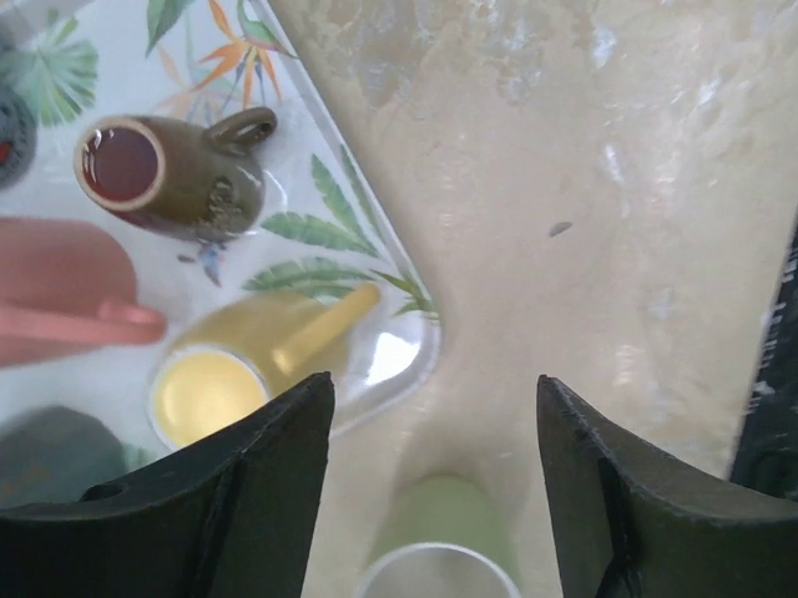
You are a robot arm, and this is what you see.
Suppose the frame gets spun around a half turn. Would the light green mug near 438,513 then be to the right or left of the yellow mug near 266,341?
Answer:
Left.
If a detector's box for the light green mug near 438,513 landed squarely on the yellow mug near 266,341, is the box displaced to the left or right of where it belongs?
Answer:
Left.
